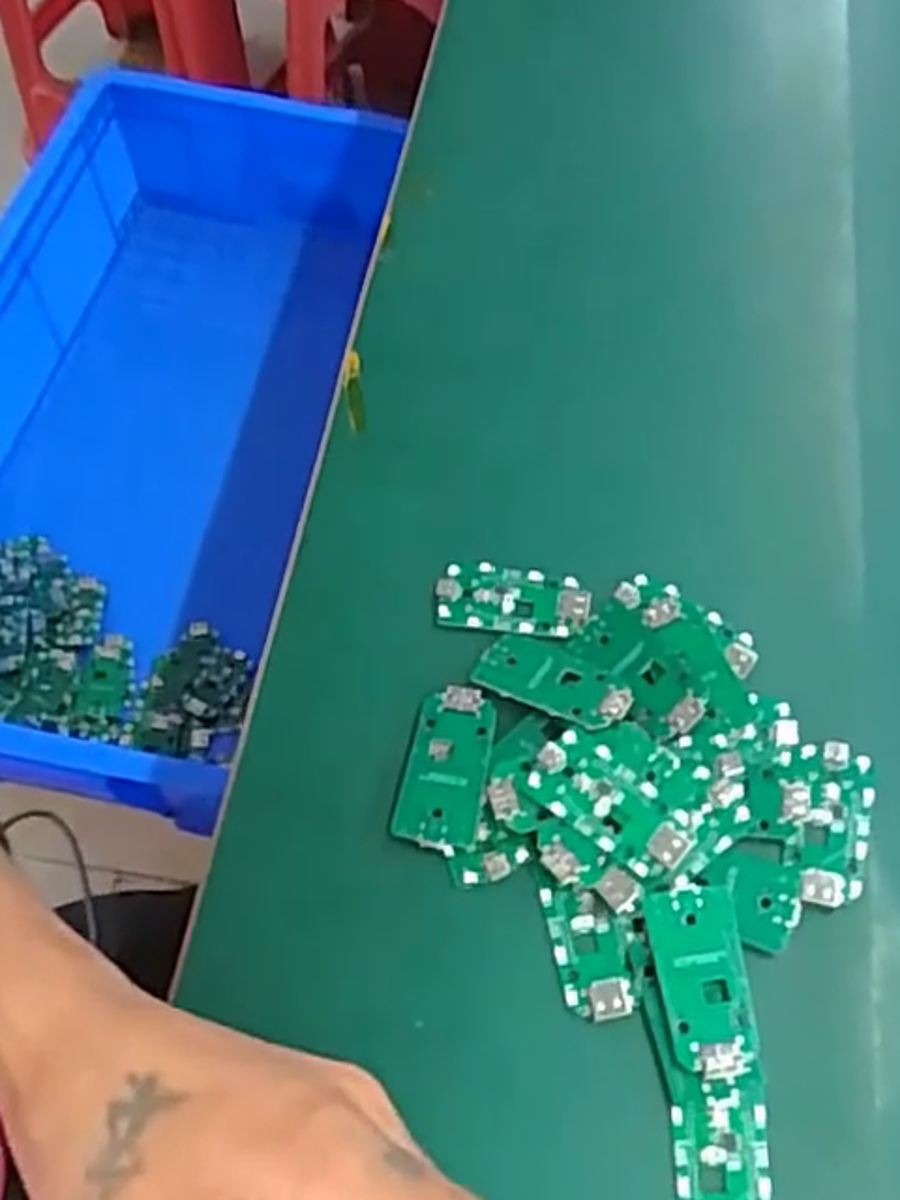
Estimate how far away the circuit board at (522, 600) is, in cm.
47.1
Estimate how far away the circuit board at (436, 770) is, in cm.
43.0
